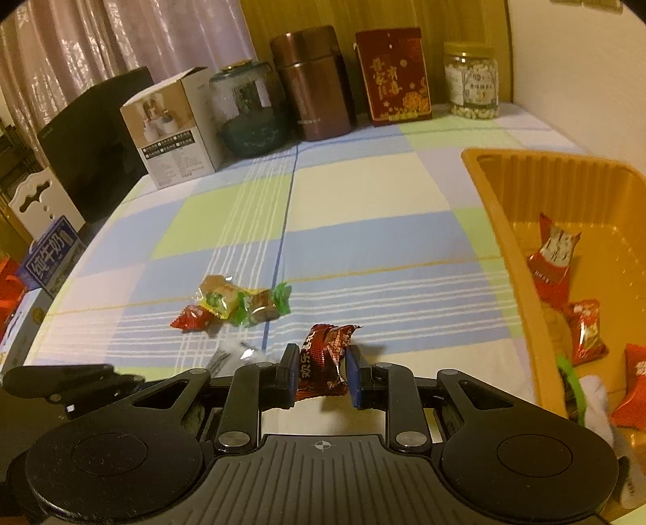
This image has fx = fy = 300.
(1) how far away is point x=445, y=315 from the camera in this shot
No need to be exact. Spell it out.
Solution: twenty centimetres
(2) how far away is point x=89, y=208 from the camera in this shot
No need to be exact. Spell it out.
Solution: seventy-two centimetres
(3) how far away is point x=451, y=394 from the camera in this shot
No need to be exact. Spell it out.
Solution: seven centimetres
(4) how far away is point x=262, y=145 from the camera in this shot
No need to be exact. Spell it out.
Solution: forty-six centimetres
